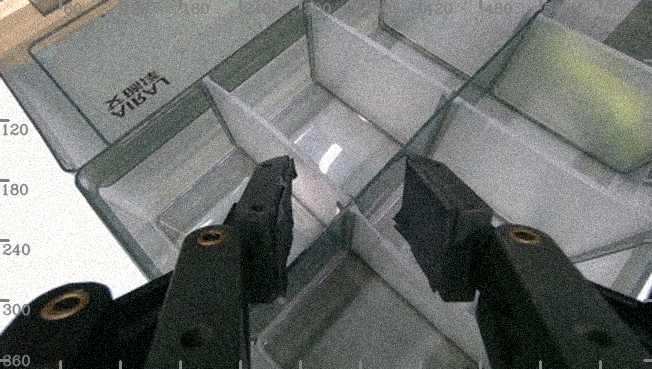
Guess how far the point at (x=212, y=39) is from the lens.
6.9 in

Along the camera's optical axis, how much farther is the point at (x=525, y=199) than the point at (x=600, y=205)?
0.8 in

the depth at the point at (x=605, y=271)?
4.8 in

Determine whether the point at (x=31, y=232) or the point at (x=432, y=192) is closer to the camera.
the point at (x=432, y=192)

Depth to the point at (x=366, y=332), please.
4.6 in

